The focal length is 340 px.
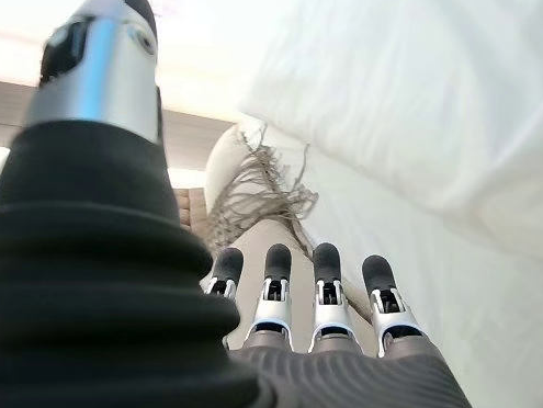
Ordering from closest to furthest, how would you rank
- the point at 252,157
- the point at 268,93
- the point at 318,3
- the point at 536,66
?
the point at 536,66 → the point at 318,3 → the point at 268,93 → the point at 252,157

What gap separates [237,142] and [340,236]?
1.059 meters

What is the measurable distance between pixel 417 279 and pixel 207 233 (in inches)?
27.58

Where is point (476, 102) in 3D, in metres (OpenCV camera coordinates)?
(0.148, -0.074, 0.248)

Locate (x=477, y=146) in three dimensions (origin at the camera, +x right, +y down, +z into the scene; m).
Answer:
(0.148, -0.042, 0.246)

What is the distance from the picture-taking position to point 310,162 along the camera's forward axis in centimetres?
81.0

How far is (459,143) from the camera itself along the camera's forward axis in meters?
0.264

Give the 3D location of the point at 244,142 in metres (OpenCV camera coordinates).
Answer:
(-0.123, -0.283, 1.542)

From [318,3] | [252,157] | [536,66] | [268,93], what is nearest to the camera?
[536,66]

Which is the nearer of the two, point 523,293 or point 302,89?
point 523,293

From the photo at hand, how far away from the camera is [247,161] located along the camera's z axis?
3.921 feet

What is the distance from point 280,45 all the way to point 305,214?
0.379 m

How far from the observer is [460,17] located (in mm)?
276

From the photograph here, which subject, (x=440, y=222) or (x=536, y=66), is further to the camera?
(x=440, y=222)

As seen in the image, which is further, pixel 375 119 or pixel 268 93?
pixel 268 93

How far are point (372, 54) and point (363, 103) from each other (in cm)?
5.7

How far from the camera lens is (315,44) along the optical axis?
585mm

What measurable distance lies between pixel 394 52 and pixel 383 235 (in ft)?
0.852

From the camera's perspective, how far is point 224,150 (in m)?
1.587

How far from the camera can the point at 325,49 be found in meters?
0.539

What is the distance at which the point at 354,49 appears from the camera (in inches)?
17.62

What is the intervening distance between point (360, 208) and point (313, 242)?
0.169 metres

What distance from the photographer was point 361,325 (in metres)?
0.493
